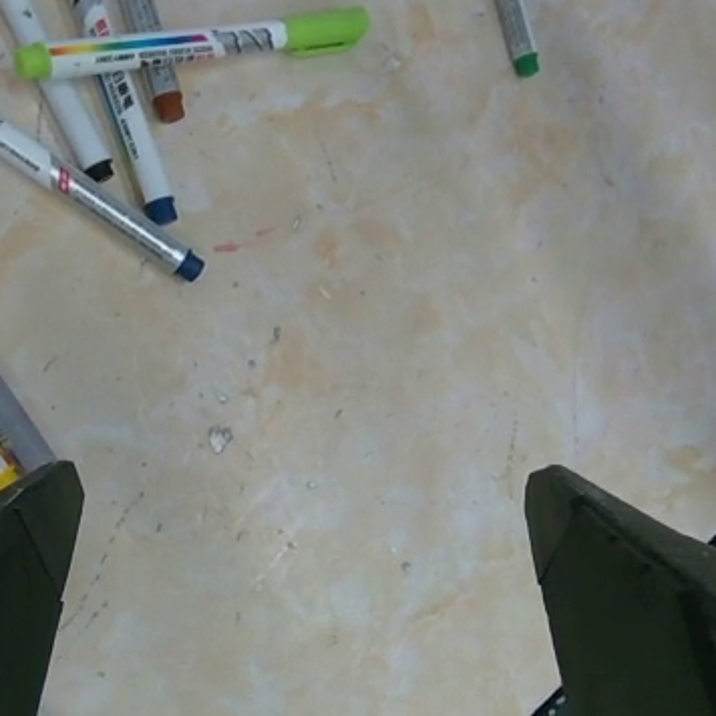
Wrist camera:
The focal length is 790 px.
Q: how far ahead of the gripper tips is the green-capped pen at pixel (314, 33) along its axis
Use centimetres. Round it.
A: 20cm
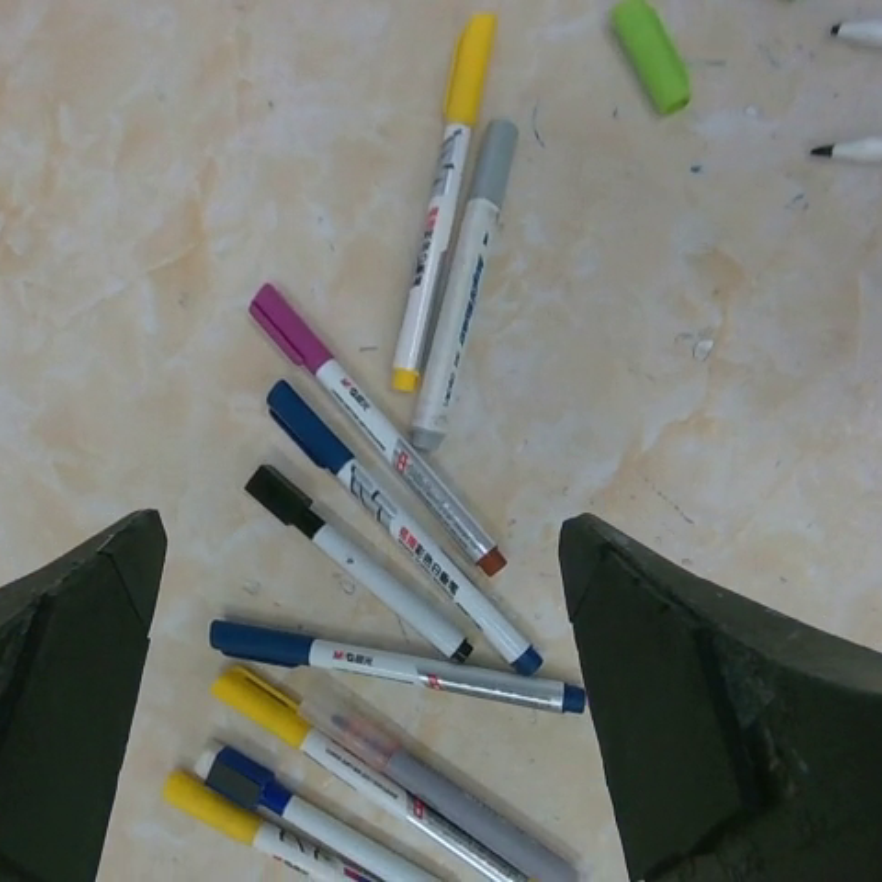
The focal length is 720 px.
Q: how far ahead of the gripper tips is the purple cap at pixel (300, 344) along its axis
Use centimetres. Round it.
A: 12cm
